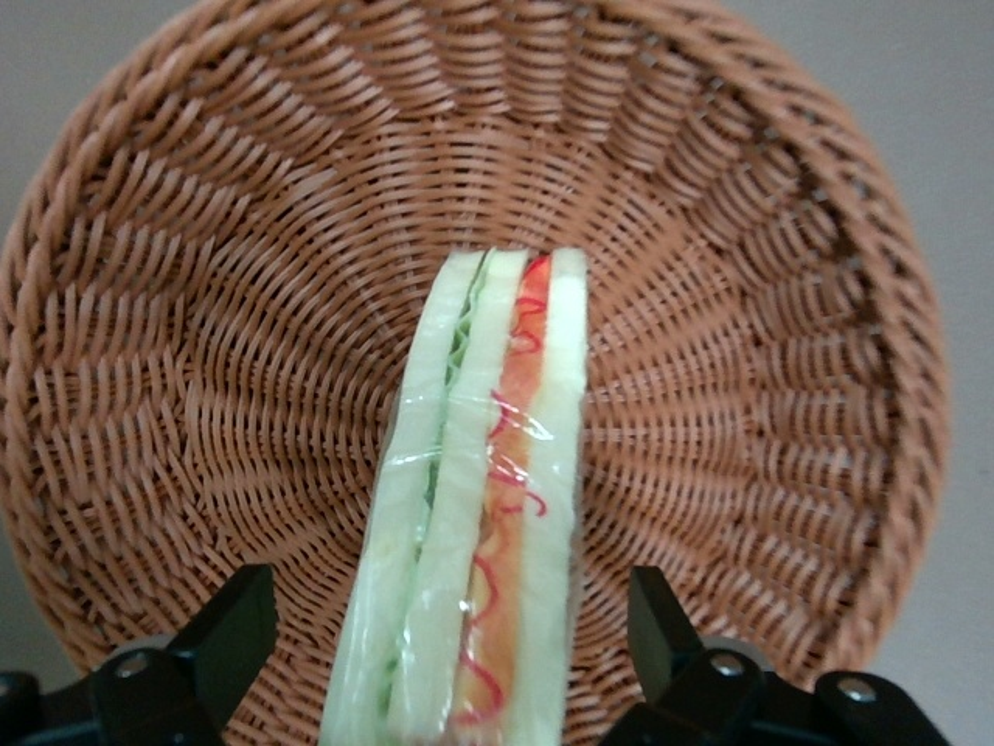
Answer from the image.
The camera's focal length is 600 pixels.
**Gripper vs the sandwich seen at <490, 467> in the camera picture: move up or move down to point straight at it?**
Head up to aim at the sandwich seen at <490, 467>.

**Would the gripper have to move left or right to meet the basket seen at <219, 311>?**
It's left for the basket seen at <219, 311>.

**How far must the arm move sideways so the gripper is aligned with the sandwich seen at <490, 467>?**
Probably 0.9 centimetres right.

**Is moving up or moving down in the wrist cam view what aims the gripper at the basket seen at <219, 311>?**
Looks like up.

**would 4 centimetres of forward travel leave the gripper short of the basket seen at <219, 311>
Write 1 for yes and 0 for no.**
1

